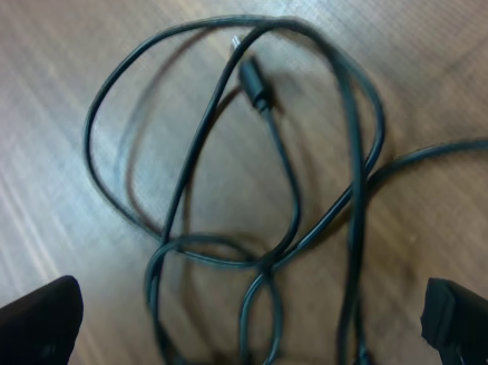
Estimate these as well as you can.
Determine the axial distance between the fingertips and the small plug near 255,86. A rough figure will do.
8 centimetres forward.
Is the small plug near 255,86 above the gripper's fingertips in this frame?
Yes.
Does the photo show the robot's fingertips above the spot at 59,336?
Yes.
